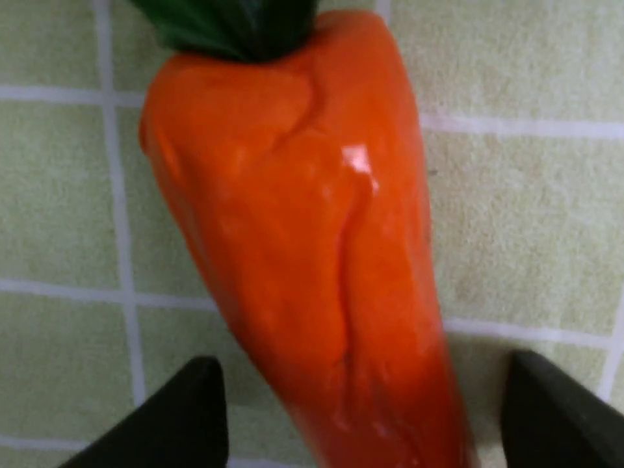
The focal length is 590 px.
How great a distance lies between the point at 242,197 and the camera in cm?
7.5

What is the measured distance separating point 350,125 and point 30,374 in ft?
0.304

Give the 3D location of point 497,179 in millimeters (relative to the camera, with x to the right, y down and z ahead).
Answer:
(31, -9, 98)

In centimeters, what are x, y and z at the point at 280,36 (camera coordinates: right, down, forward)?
(-0.4, -2.7, 8.1)

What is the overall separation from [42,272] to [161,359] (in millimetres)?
28

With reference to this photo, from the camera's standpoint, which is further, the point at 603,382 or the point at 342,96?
the point at 603,382

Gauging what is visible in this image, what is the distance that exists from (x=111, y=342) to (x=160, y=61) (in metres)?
0.057

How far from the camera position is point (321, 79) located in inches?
2.93

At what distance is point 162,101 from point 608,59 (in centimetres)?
6.7

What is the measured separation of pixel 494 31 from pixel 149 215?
0.067 m

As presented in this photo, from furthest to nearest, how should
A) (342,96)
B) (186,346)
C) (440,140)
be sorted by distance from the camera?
(186,346), (440,140), (342,96)

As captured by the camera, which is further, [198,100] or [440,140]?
[440,140]

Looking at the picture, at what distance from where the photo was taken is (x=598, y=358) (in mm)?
107

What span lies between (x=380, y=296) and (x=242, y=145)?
0.089 ft

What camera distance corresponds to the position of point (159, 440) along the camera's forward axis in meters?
0.085

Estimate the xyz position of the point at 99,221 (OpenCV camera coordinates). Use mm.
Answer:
(-39, -2, 112)

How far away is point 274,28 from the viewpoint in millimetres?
80

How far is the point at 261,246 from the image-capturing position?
7.7cm

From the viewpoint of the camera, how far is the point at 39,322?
0.398 ft

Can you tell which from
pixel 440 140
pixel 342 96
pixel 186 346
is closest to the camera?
pixel 342 96

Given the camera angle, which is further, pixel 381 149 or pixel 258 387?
pixel 258 387

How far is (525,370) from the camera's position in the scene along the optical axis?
0.335 feet

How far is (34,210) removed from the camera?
113 mm
